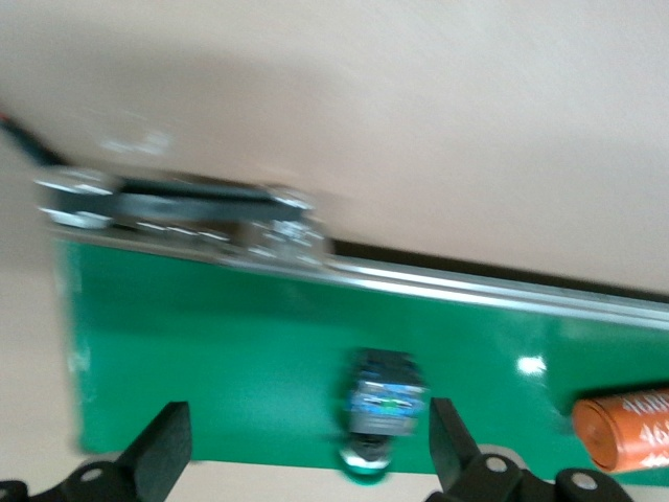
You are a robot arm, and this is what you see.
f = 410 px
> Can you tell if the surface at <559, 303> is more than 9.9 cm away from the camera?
yes
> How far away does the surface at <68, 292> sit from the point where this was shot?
20.5 cm
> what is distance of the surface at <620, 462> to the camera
25.6 cm
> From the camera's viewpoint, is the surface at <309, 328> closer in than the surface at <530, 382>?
yes
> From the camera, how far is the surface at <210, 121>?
23.5 cm
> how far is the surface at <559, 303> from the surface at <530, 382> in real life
5.7 cm
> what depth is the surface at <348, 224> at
27.3 cm
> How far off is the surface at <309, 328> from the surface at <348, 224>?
8.2 cm
